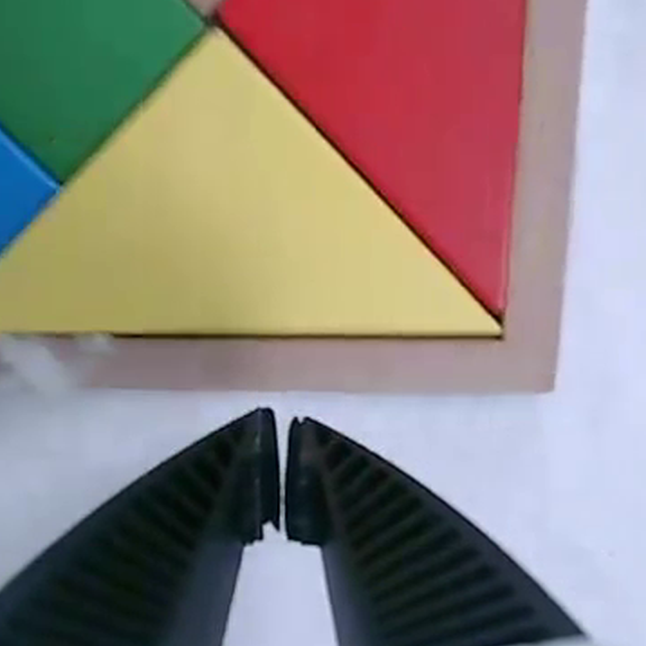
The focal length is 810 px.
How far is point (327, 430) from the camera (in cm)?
12.5
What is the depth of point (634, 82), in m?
0.144
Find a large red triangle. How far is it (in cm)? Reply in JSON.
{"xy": [381, 9], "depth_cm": 13.1}
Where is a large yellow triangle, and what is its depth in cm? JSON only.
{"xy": [217, 217], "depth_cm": 14.1}
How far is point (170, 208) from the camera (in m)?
0.140
